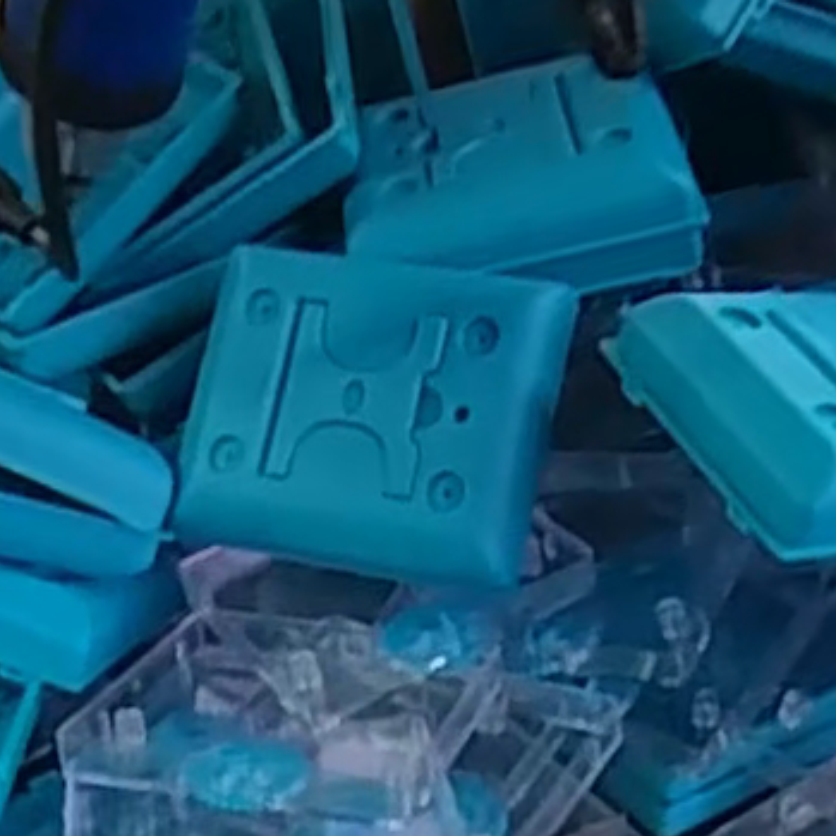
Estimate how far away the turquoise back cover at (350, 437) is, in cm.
45.5
